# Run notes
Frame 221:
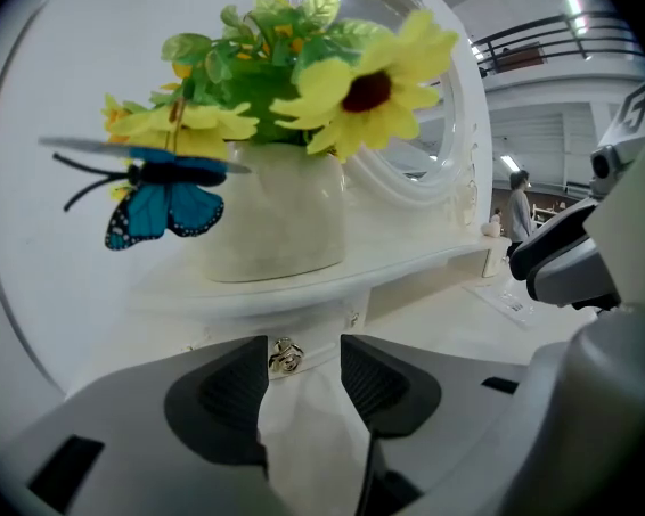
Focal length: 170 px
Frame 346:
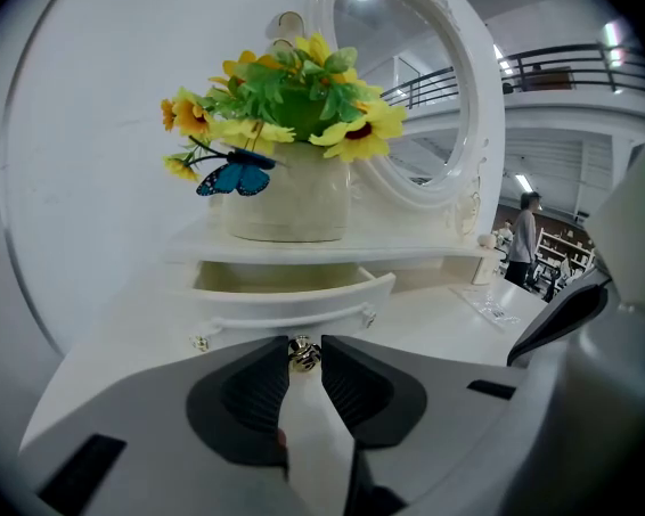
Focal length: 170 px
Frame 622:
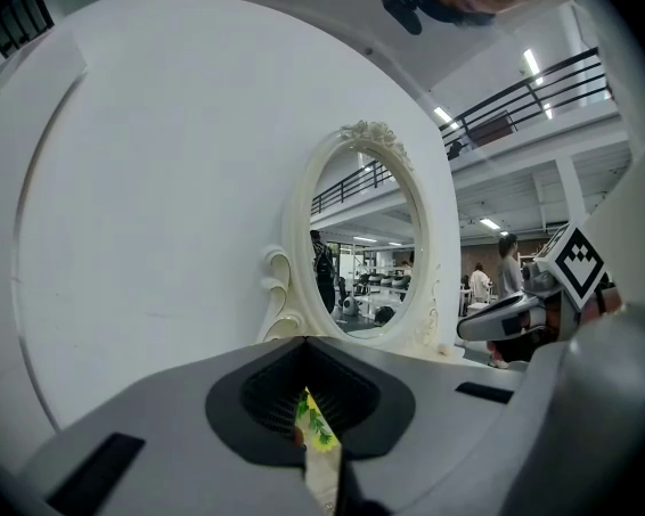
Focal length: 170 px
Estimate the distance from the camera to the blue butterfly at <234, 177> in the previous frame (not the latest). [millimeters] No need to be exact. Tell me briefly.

Its depth is about 63 mm.

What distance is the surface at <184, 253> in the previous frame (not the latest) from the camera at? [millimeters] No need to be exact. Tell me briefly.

About 101 mm.

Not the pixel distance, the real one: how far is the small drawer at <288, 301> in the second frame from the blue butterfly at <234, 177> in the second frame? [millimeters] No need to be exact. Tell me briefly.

74 mm or so.

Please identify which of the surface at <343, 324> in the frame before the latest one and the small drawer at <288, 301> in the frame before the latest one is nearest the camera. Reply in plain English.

the small drawer at <288, 301> in the frame before the latest one

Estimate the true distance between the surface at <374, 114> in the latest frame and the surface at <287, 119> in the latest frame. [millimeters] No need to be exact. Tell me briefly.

360 mm

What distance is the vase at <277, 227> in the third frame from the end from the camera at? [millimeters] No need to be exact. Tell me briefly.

85 mm, roughly.

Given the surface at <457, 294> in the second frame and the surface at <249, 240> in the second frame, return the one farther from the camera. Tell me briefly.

The surface at <457, 294> in the second frame.

